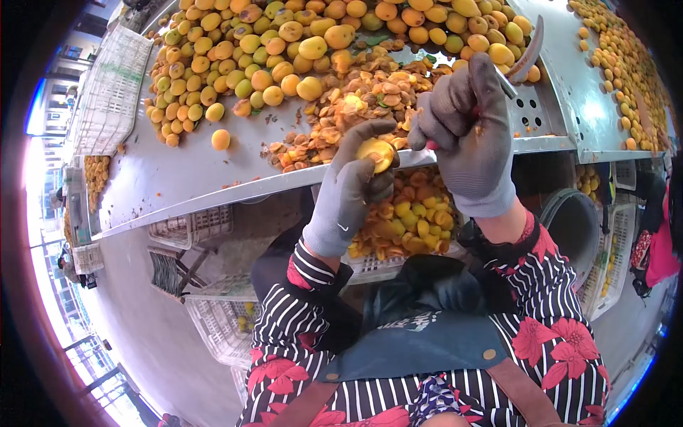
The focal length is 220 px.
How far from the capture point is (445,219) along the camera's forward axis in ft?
1.65

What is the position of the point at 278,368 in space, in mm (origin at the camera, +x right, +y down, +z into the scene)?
(-93, 199, 203)

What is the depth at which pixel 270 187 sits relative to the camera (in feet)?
1.10

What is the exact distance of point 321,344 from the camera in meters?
0.33

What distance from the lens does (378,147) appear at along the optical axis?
0.24 m

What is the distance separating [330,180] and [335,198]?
23 millimetres

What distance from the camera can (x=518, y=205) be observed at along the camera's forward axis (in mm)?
181

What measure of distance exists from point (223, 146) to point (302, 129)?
0.556 ft

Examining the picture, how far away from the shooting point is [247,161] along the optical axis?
1.433ft

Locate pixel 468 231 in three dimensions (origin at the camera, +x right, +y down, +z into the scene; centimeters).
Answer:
(14.8, 3.2, 25.5)

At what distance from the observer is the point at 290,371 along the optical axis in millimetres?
187

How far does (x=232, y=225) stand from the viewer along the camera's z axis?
2.867 ft

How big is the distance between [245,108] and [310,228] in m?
0.30

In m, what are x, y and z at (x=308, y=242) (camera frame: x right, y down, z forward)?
(-0.052, 0.041, 0.245)

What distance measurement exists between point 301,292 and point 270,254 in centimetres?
14.8

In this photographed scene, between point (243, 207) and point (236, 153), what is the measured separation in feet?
1.66

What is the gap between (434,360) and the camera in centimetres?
19.8

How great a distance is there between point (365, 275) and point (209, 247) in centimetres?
81.5
